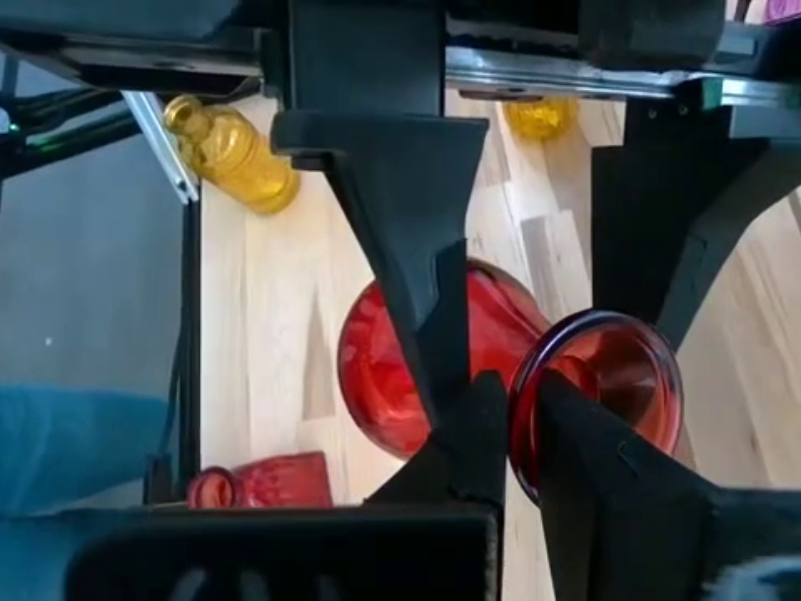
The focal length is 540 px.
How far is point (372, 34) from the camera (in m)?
0.078
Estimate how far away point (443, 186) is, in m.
0.087
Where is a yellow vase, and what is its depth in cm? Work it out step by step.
Pixel: (224, 147)
Edge pixels: (206, 178), (253, 127)
Apparent span = √((253 − 206)² + (178 − 127)²) = 69 px
Real span ≈ 5.8 cm
Distance from the camera = focal length × real span / apparent span = 540 × 5.8 / 69 = 45.4 cm
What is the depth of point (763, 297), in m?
0.394
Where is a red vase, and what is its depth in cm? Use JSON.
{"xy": [598, 348], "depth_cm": 11.4}
